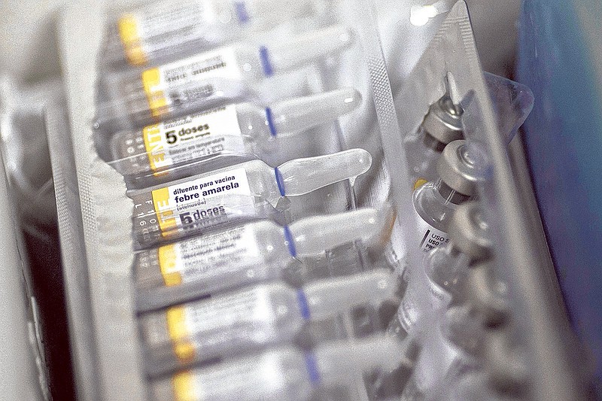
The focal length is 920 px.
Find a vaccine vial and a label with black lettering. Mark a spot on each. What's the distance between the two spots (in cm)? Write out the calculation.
Vaccine vial: at (252, 317), depth ~ 21.8 cm
Label with black lettering: at (211, 257), depth ~ 22.7 cm
Gap across the image ~ 1.7 cm
Depth gap = 22.7 - 21.8 = 0.9 cm
Straight-line distance = sqrt(gap across the image**2 + depth gap**2) = sqrt(1.7**2 + 0.9**2) = 1.9 cm
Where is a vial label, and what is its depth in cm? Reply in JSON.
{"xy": [236, 380], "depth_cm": 21.2}
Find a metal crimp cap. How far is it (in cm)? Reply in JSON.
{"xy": [470, 232], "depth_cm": 21.9}
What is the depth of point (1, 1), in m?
0.273
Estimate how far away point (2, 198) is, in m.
0.256
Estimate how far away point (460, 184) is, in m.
0.233
